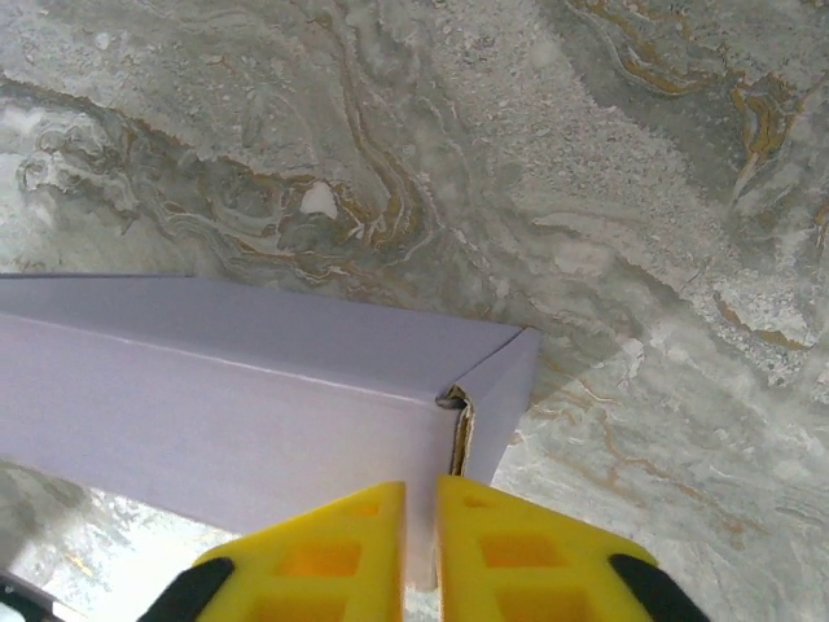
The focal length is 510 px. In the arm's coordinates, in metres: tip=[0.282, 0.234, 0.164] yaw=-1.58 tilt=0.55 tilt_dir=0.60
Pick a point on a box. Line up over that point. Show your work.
Box: pixel (235, 407)
Spot straight below the gripper: (523, 392)
Offset right in the image ≈ -0.047 m
Offset up in the image ≈ 0.015 m, after correcting for the viewing angle (in raw pixels, the point is below the landing spot)
Image right, in the arm's axes = (cos(yaw), sin(yaw)) = (cos(-1.58), sin(-1.58)) = (-0.009, -1.000)
Image up, in the arm's axes = (-sin(yaw), cos(yaw)) = (1.000, -0.009)
Move = offset right · image right + offset up · image up = -0.047 · (-0.009, -1.000) + 0.015 · (1.000, -0.009) = (0.015, 0.047) m
Target = tip + move = (0.282, 0.234) + (0.015, 0.047) = (0.297, 0.281) m
Length of the move = √(0.015² + 0.047²) = 0.049 m
Lined up before moving (within 0.02 m)? 0.049 ≥ 0.02, so no
